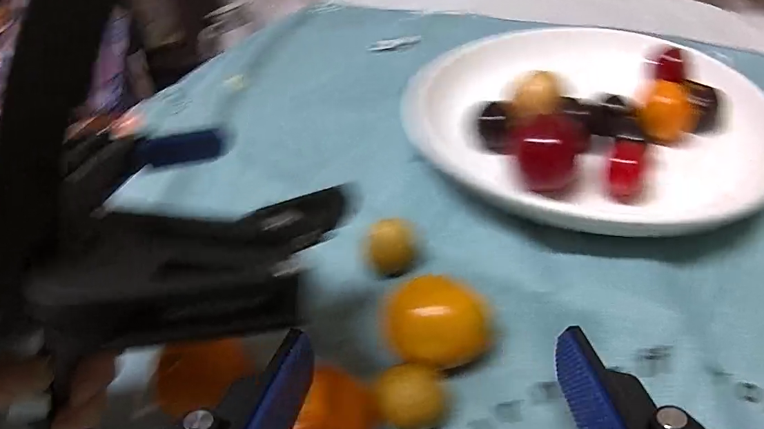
Is the breadth of the egg-shaped yellow-orange fruit at 435,321 smaller than 1 inch? nope
Estimate how far from the lens the egg-shaped yellow-orange fruit at 435,321 is. 5.9 inches
